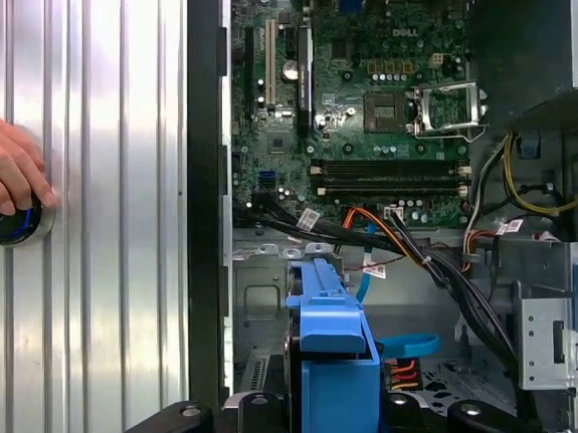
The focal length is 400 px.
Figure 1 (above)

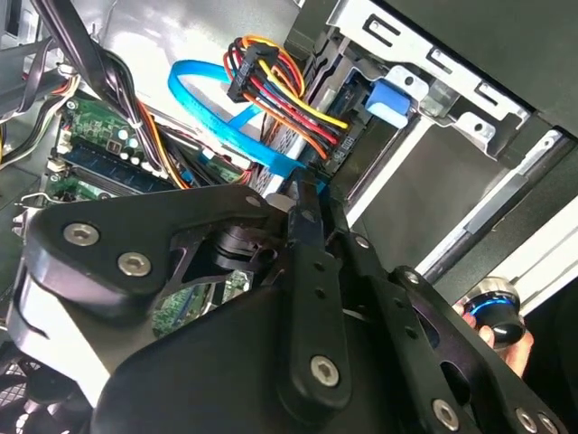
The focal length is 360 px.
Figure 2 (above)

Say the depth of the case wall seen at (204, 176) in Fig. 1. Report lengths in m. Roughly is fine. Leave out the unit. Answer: 0.25
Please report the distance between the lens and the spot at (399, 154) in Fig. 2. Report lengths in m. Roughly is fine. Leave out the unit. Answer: 0.15
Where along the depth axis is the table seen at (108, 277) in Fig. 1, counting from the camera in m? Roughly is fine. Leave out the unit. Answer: 0.42
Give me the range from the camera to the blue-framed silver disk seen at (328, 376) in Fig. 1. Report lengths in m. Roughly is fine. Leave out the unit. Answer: 0.11
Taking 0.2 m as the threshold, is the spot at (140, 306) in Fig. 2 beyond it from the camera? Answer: Nope.
